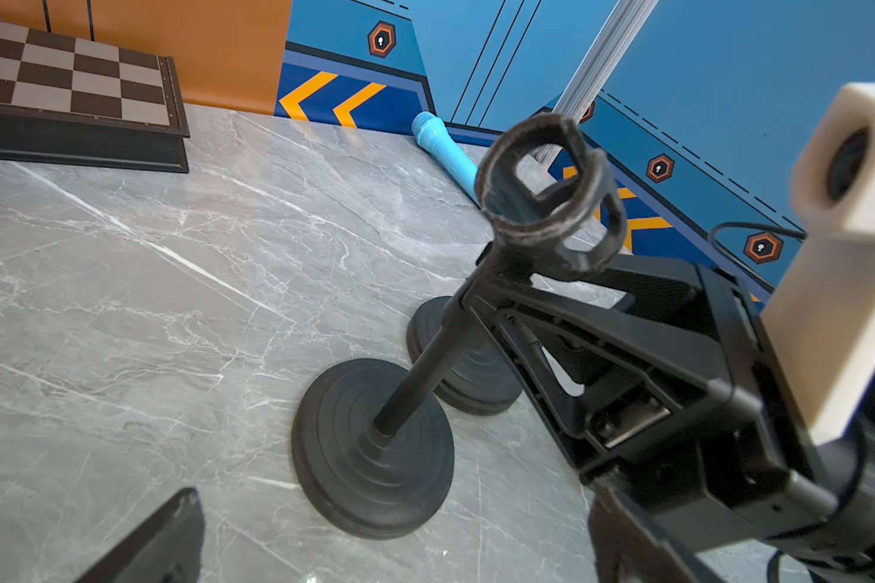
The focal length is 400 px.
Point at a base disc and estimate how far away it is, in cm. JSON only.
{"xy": [378, 484], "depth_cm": 23.7}
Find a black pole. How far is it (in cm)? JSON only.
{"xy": [461, 329], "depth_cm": 17.2}
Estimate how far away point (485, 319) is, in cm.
15.6
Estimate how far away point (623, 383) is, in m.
0.139
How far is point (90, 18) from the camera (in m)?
0.408
